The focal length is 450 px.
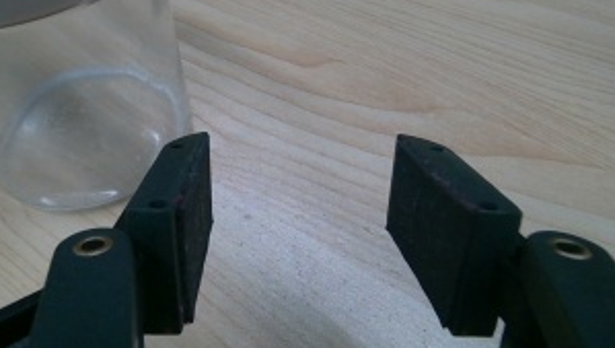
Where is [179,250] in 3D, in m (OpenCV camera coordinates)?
(-0.021, 0.013, 0.074)

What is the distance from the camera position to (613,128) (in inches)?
7.34

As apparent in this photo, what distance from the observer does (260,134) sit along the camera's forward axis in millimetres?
173

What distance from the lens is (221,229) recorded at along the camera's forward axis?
0.147 m

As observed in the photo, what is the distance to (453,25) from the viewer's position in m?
0.224

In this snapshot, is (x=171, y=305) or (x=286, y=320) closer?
(x=171, y=305)

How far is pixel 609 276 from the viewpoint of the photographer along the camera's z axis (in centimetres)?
6.8

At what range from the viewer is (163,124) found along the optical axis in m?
0.151

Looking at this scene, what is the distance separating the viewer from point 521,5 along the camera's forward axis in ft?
0.777

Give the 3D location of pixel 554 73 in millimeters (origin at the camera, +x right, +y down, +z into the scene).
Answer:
(108, -45, 206)

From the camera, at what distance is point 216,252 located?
14.2 centimetres

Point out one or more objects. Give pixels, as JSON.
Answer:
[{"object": "clear jug", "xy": [23, 52]}]

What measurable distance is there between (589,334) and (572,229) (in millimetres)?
113

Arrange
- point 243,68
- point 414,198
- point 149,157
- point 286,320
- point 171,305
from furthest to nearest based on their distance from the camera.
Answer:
point 243,68 → point 149,157 → point 286,320 → point 414,198 → point 171,305

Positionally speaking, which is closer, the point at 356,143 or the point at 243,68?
the point at 356,143

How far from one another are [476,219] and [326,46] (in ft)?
0.489

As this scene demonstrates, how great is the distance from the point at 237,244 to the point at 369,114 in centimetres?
7.7

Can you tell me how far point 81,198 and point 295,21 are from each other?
0.434 feet
